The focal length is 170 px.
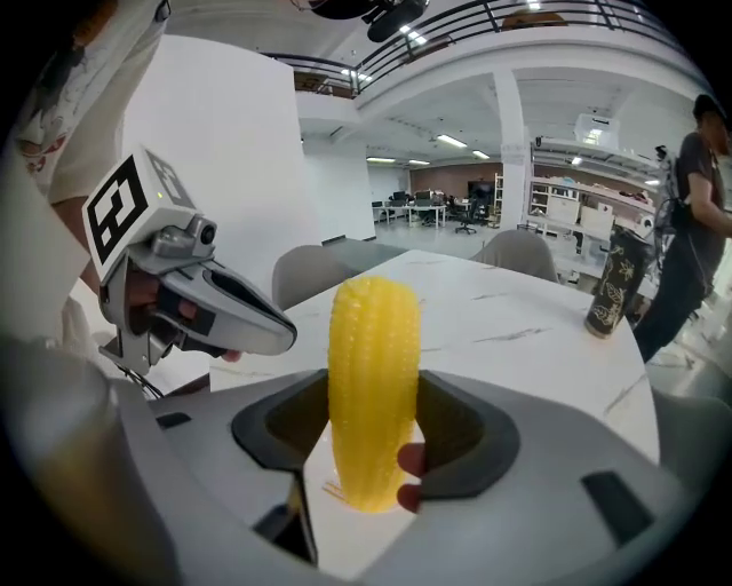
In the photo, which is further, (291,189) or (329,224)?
(329,224)

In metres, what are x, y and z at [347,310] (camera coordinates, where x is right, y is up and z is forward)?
(-0.013, -0.013, 0.099)

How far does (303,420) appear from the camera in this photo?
7.5cm

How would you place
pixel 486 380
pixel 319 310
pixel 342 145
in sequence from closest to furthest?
1. pixel 486 380
2. pixel 319 310
3. pixel 342 145

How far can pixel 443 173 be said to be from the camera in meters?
4.765

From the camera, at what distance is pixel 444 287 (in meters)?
0.413

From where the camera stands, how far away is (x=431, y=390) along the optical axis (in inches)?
3.39

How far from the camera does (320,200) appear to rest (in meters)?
3.907

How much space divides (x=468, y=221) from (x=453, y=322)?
18.868 feet

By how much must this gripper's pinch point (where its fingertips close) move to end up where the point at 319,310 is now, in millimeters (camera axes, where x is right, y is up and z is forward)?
(-110, 0, 286)

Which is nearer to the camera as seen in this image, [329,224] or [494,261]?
[494,261]

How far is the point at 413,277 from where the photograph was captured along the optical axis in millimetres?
478

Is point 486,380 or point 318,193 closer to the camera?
point 486,380

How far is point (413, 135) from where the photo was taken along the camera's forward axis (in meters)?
3.398

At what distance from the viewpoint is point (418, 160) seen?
4643mm

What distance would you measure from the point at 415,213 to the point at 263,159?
5327 mm

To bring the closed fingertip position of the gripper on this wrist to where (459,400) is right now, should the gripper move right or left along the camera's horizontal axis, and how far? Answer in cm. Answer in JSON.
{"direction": "right", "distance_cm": 4.7}

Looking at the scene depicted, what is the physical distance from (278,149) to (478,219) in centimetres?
621.7

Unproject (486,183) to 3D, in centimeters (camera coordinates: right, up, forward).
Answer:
(375.5, 335.8, 441.0)

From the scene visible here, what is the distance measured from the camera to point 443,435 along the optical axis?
6.9cm

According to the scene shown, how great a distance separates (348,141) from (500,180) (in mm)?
4676

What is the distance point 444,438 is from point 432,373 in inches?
1.52

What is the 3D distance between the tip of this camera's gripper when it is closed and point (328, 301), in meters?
0.331

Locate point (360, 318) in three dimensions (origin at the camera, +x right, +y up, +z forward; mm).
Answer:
(-5, -17, 96)

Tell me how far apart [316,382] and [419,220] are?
6020 mm

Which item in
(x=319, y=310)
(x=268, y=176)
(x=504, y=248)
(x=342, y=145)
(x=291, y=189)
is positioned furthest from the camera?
(x=342, y=145)

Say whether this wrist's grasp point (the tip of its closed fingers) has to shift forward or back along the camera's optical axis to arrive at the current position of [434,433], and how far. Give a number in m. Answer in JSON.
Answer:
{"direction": "back", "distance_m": 0.029}
